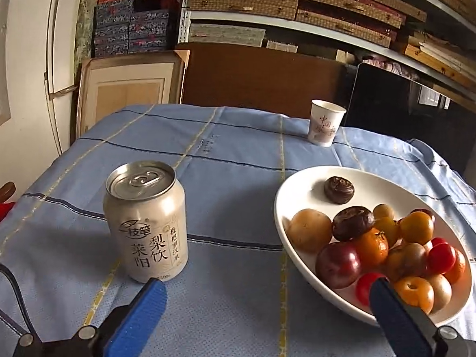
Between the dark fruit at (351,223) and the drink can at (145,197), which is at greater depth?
the dark fruit

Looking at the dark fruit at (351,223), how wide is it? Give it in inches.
1.1 inches

